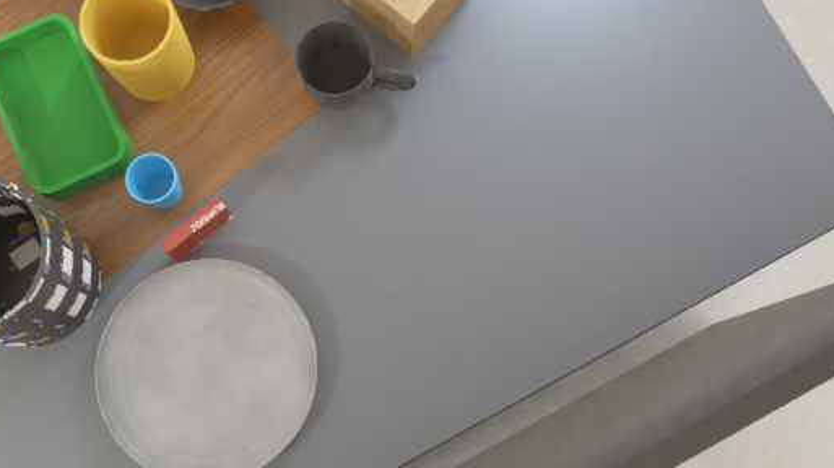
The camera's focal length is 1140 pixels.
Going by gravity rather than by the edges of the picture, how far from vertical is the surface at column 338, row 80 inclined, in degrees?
90 deg
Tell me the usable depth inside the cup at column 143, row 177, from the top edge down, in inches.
2.4 in
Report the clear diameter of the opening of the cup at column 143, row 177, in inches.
1.6 in
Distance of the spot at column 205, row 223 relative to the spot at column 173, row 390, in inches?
6.2 in
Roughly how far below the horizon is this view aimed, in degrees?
80 deg
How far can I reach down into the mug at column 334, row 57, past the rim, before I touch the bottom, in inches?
2.5 in
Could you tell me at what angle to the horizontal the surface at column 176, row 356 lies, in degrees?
0 deg
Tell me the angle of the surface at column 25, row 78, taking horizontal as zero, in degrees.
0 deg
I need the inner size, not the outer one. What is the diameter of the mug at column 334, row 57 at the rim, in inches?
2.8 in
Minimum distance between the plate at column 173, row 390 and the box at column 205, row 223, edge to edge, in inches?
0.2 in
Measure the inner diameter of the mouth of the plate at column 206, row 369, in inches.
7.8 in
